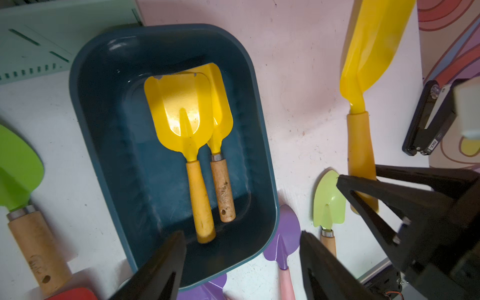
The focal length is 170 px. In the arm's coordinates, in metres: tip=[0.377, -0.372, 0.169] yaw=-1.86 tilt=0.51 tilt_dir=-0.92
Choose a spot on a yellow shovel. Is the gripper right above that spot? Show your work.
Yellow shovel: at (179, 97)
Going straight down, the gripper lands at: (207, 179)
Gap right in the picture ≈ -0.034 m
Gap up in the picture ≈ 0.098 m
Picture right, in the arm's axes = (cos(yaw), sin(yaw)) = (cos(-1.86), sin(-1.86)) = (-0.285, -0.958)
Picture up, in the arm's axes = (-sin(yaw), cos(yaw)) = (0.958, -0.285)
Move = gap right × picture right + gap up × picture up = -0.034 × (-0.285, -0.958) + 0.098 × (0.958, -0.285) = (0.104, 0.005) m
Target = tip + move = (0.377, -0.372) + (0.104, 0.005) = (0.481, -0.367) m
Distance to move = √(0.104² + 0.005²) = 0.104 m
Lined up (within 0.02 m)? 0.104 ≥ 0.02, so no
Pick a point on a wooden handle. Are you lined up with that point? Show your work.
Wooden handle: at (219, 166)
Going straight down, the gripper lands at: (207, 179)
Gap right in the picture ≈ 0.012 m
Gap up in the picture ≈ 0.021 m
Picture right, in the arm's axes = (cos(yaw), sin(yaw)) = (cos(-1.86), sin(-1.86)) = (-0.285, -0.958)
Picture up, in the arm's axes = (-sin(yaw), cos(yaw)) = (0.958, -0.285)
Move = gap right × picture right + gap up × picture up = 0.012 × (-0.285, -0.958) + 0.021 × (0.958, -0.285) = (0.017, -0.017) m
Target = tip + move = (0.377, -0.372) + (0.017, -0.017) = (0.394, -0.389) m
Distance to move = √(0.017² + (-0.017)²) = 0.024 m
Lined up (within 0.02 m)? 0.024 ≥ 0.02, so no
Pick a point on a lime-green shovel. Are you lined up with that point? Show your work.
Lime-green shovel: at (329, 199)
Going straight down, the gripper lands at: (207, 179)
Gap right in the picture ≈ 0.217 m
Gap up in the picture ≈ -0.050 m
Picture right, in the arm's axes = (cos(yaw), sin(yaw)) = (cos(-1.86), sin(-1.86)) = (-0.285, -0.958)
Picture up, in the arm's axes = (-sin(yaw), cos(yaw)) = (0.958, -0.285)
Move = gap right × picture right + gap up × picture up = 0.217 × (-0.285, -0.958) + (-0.050) × (0.958, -0.285) = (-0.110, -0.194) m
Target = tip + move = (0.377, -0.372) + (-0.110, -0.194) = (0.267, -0.566) m
Distance to move = √((-0.110)² + (-0.194)²) = 0.223 m
Lined up (within 0.02 m)? 0.223 ≥ 0.02, so no
